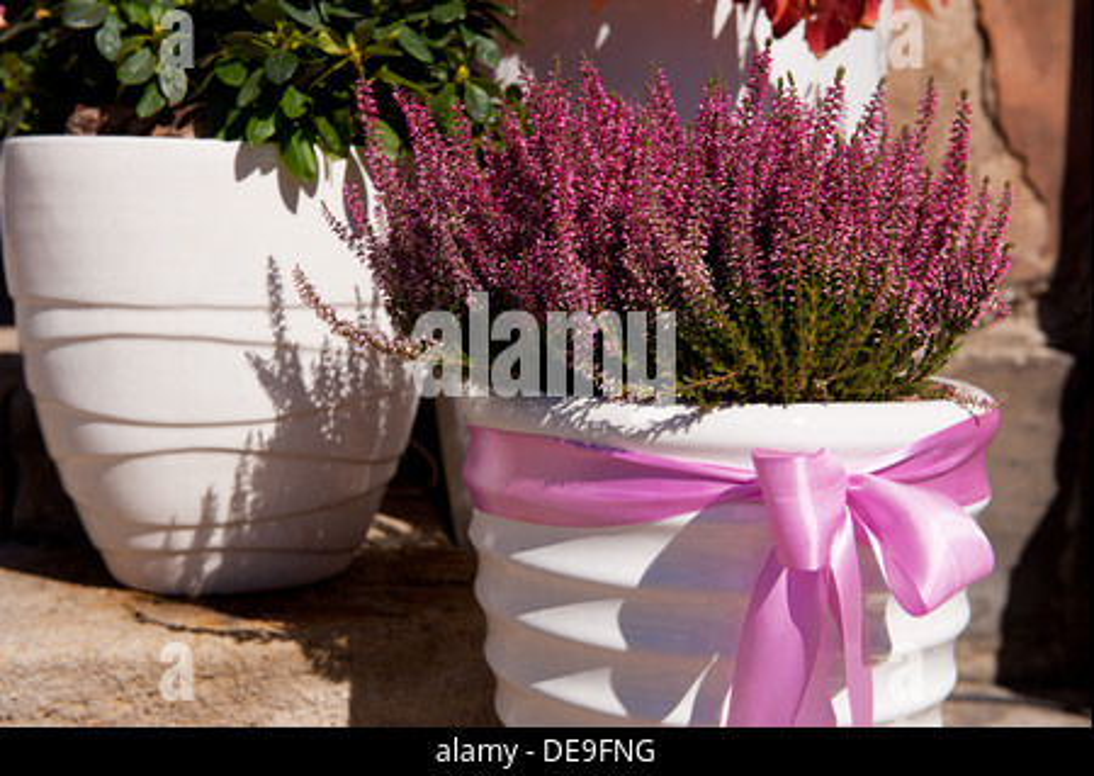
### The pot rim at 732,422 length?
194 millimeters

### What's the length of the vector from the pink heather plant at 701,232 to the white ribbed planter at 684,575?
131 millimeters

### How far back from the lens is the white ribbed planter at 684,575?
634 millimeters

